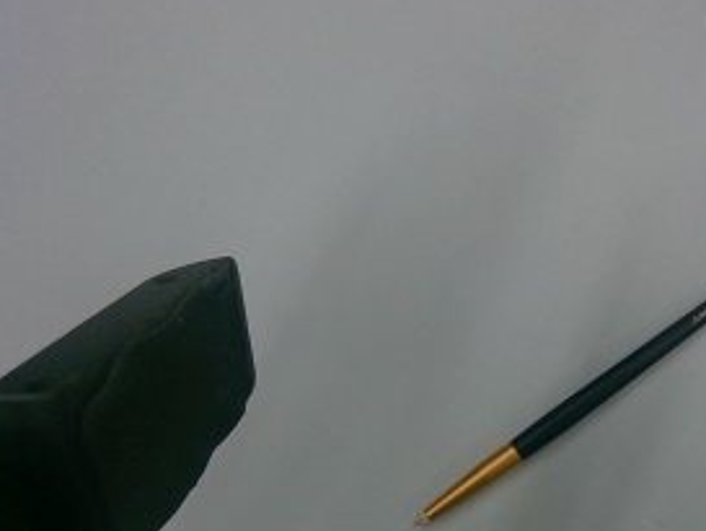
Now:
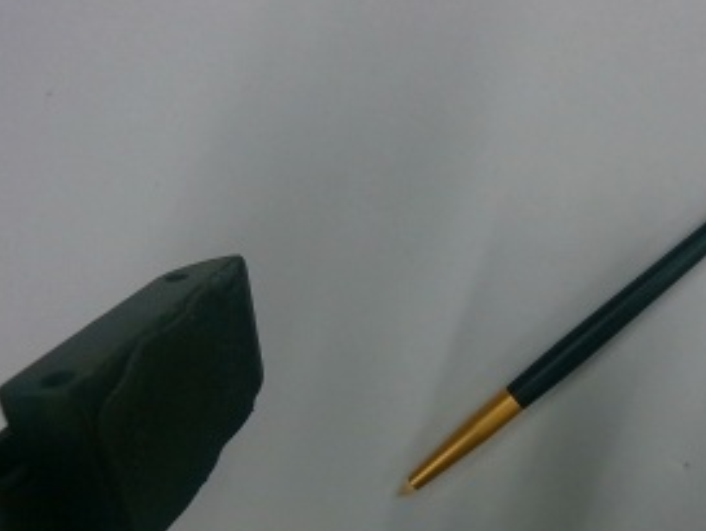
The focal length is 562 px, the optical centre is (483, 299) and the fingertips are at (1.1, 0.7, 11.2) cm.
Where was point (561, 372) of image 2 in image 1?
[558, 428]
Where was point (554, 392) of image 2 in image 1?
[552, 447]
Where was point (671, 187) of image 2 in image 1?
[648, 294]
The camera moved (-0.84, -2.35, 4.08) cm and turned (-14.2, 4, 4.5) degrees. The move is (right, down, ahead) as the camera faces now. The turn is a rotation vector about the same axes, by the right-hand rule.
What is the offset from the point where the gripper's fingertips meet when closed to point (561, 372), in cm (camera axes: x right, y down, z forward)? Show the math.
Match in image 1: (558, 428)
Lens distortion: small
Without the rotation = (558, 428) rotated by (14.2, -4, -4.5) degrees = (521, 282)
Parallax in y = 282 − 372 = -90 px
Pixels from centre = 282 − 299 = -17 px
Depth = (focal length × move down − pixels from centre × move ahead) / parallax = (562 × (-2.35) − (-17) × 4.08) / (-90) = (-1320.7 − (-69.36)) / (-90) = -1251.34 / (-90) = 13.9 cm
Right of the camera = (x − centre x) × depth / focal length = (561 − 483) × 13.9 / 562 = 1.9 cm
Down from the camera = (y − centre y) × depth / focal length = (372 − 299) × 13.9 / 562 = 1.8 cm
From the fingertips = (right, down, depth) − fingertips = (1.9, 1.8, 13.9) − (1.1, 0.7, 11.2) = (0.8, 1.1, 2.7) cm
Between the fingers? no
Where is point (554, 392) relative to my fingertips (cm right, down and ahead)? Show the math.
Match in image 1: (552, 447)
Lens distortion: small
Without the rotation = (552, 447) rotated by (14.2, -4, -4.5) degrees = (516, 300)
Parallax in y = 300 − 392 = -92 px
Pixels from centre = 300 − 299 = 1 px
Depth = (focal length × move down − pixels from centre × move ahead) / parallax = (562 × (-2.35) − 1 × 4.08) / (-92) = (-1320.7 − 4.08) / (-92) = -1324.78 / (-92) = 14.4 cm
Right of the camera = (x − centre x) × depth / focal length = (554 − 483) × 14.4 / 562 = 1.8 cm
Down from the camera = (y − centre y) × depth / focal length = (392 − 299) × 14.4 / 562 = 2.4 cm
From the fingertips = (right, down, depth) − fingertips = (1.8, 2.4, 14.4) − (1.1, 0.7, 11.2) = (0.7, 1.7, 3.2) cm
Between the fingers? no
